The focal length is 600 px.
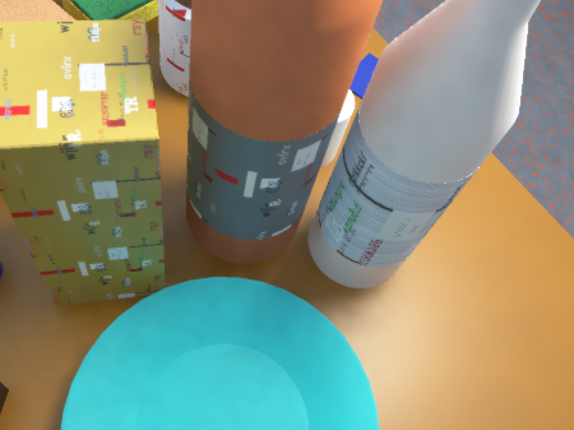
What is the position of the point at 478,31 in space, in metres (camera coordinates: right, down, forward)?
(0.082, -0.079, 0.259)

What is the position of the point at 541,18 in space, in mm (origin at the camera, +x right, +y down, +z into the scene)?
(843, -651, 2003)

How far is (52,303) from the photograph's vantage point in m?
0.410

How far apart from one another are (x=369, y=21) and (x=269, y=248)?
207 millimetres

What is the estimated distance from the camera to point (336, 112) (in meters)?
0.320

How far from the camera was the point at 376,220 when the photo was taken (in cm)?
36.5

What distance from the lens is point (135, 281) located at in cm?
39.8

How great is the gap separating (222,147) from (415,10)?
1.767 metres

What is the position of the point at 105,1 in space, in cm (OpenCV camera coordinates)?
(-15.6, -18.3, 51.5)

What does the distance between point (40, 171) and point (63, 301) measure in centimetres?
16.1

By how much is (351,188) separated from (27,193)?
18.0 centimetres

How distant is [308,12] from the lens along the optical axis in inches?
9.55

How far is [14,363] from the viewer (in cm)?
38.7

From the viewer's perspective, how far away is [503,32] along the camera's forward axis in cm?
25.8

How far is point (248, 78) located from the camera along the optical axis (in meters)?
0.275

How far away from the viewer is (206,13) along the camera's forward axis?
26.2cm
